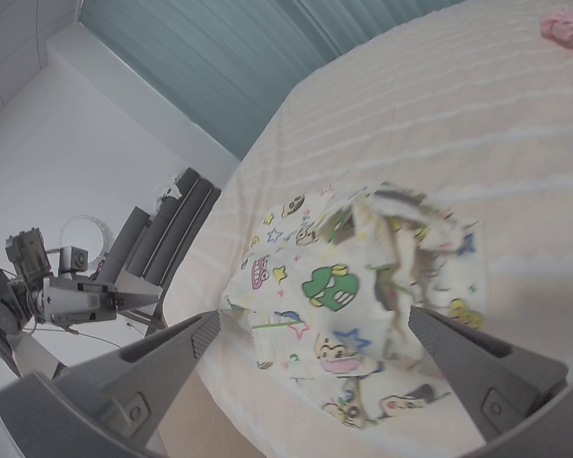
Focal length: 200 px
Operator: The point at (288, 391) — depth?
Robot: about 7.3 inches
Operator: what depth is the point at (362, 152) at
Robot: about 12.1 inches
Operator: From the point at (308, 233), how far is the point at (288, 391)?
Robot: about 7.1 inches
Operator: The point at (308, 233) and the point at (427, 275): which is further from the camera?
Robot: the point at (308, 233)
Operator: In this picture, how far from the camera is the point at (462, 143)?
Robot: about 7.0 inches
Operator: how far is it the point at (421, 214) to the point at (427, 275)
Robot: about 2.2 inches
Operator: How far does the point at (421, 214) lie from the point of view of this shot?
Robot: about 4.8 inches
